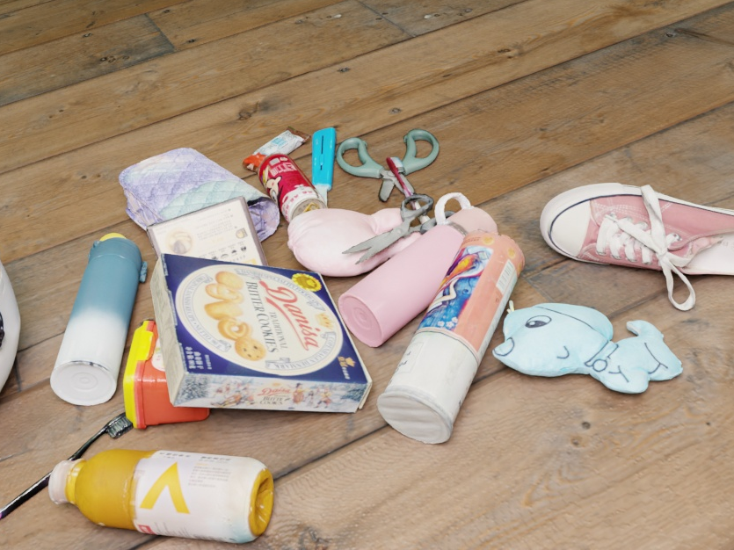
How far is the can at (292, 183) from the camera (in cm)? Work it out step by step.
Opposite edges: (269, 155), (306, 211)
Real span across the line of sight ≈ 8.6 cm
Apparent span = √((306 − 269)² + (211 − 155)²) = 67 px
Focal length ≈ 810 px
Distance from the camera = focal length × real span / apparent span = 810 × 8.6 / 67 = 104.0 cm
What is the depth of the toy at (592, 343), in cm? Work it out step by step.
Opposite edges: (502, 330), (681, 364)
Real span across the line of sight ≈ 17.4 cm
Apparent span = √((681 − 502)² + (364 − 330)²) = 182 px
Distance from the camera = focal length × real span / apparent span = 810 × 17.4 / 182 = 77.4 cm
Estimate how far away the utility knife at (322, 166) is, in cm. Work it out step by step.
Opposite edges: (332, 127), (326, 205)
Real span across the line of sight ≈ 10.7 cm
Apparent span = √((332 − 326)² + (205 − 127)²) = 78 px
Distance from the camera = focal length × real span / apparent span = 810 × 10.7 / 78 = 111.1 cm
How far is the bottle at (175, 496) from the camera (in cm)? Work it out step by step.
Opposite edges: (49, 480), (273, 503)
Real span across the line of sight ≈ 19.0 cm
Apparent span = √((273 − 49)² + (503 − 480)²) = 225 px
Distance from the camera = focal length × real span / apparent span = 810 × 19.0 / 225 = 68.4 cm
